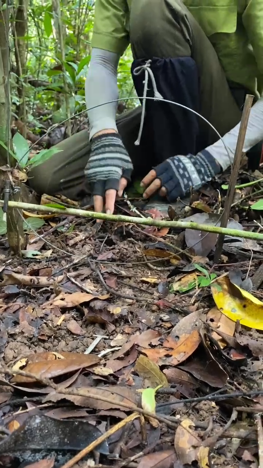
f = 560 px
Next: the dry brown leaf near column 100, row 392 or pixel column 241, row 215, which is closer to the camera?
the dry brown leaf near column 100, row 392

Please report the distance between the lens and the wooden stake.
906 mm

between the striped fingerless glove near column 186, row 173 and the gray arm sleeve near column 101, row 89 which is further from camera
the gray arm sleeve

Which would the camera see as farther away: pixel column 6, row 300 or pixel column 184, row 82?
pixel column 184, row 82

How much distance separates the camera from pixel column 211, row 19?
1254 mm

